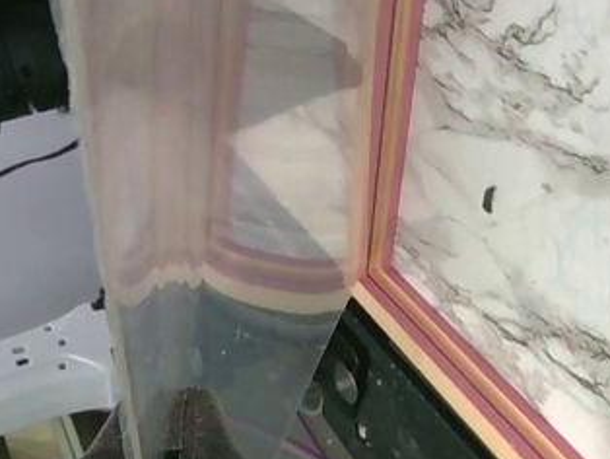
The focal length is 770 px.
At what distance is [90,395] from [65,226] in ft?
1.084

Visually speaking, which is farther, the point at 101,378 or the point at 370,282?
the point at 101,378

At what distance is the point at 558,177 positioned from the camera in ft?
1.046

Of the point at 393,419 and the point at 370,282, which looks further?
the point at 393,419

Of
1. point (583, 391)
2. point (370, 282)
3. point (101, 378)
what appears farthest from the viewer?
point (101, 378)

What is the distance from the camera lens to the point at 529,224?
342 millimetres

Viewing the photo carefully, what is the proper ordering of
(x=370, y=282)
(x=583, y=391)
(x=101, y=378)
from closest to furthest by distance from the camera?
1. (x=583, y=391)
2. (x=370, y=282)
3. (x=101, y=378)

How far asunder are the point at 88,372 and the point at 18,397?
0.049m

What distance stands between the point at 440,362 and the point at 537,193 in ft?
0.368

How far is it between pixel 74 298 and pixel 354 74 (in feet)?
1.834

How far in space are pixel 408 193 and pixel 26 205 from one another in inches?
18.92

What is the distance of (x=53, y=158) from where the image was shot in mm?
750

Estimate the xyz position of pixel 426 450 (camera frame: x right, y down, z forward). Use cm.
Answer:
(7.5, 13.8, 47.9)

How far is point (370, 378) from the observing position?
52.4cm

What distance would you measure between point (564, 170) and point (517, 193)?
3.0 cm

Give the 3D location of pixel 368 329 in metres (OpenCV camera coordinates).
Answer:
(0.041, 0.067, 0.510)

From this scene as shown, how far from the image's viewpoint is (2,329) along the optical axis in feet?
2.671

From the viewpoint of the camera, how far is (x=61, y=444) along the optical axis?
2631 mm

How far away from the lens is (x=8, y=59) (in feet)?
1.066

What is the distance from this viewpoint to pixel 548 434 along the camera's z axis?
0.360 metres

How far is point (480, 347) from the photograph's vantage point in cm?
39.7

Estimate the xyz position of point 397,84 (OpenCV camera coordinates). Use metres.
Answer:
(0.044, -0.070, 0.388)

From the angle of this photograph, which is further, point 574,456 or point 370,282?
point 370,282
